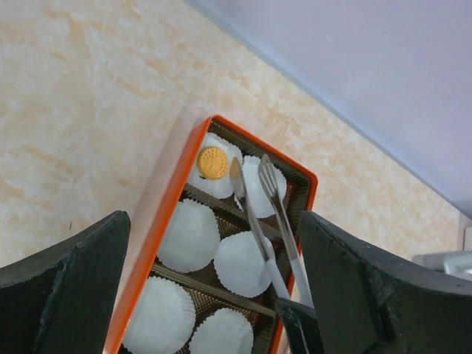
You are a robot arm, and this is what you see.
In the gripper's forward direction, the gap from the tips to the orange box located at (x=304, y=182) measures 0.236 metres.
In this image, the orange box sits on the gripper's right.
